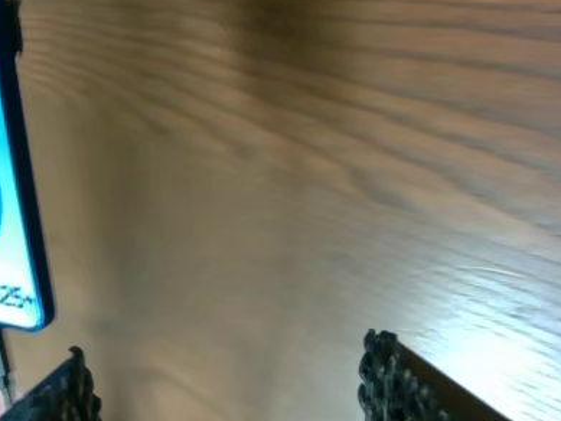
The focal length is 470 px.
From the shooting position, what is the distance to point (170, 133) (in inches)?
12.33

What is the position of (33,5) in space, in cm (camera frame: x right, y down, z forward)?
(-24.1, -20.2, 43.0)

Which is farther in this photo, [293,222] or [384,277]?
[293,222]

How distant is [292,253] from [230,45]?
122mm

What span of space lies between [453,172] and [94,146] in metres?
0.302

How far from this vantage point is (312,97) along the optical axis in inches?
9.22

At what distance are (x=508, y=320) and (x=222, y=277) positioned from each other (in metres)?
0.165

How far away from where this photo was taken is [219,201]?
290 mm

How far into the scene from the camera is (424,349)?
0.215 m

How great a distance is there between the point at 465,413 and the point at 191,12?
0.273 meters

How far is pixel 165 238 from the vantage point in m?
0.336

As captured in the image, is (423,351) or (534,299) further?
(423,351)

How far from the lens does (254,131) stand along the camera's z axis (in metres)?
0.262

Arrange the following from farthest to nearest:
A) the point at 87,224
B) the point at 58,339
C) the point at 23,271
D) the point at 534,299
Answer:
the point at 58,339, the point at 87,224, the point at 534,299, the point at 23,271

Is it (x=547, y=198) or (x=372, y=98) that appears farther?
(x=372, y=98)

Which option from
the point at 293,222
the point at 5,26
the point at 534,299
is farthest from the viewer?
the point at 293,222

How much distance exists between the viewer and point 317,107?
0.762 ft

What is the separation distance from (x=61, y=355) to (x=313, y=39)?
1.563 feet

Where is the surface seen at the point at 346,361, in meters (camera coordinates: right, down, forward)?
(0.033, 0.077, 0.244)

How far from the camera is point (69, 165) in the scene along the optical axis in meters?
0.426

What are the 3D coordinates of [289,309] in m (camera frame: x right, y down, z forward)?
(0.004, 0.055, 0.266)

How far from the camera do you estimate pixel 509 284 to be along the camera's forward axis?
188 millimetres

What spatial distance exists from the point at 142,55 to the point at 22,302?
8.39 inches
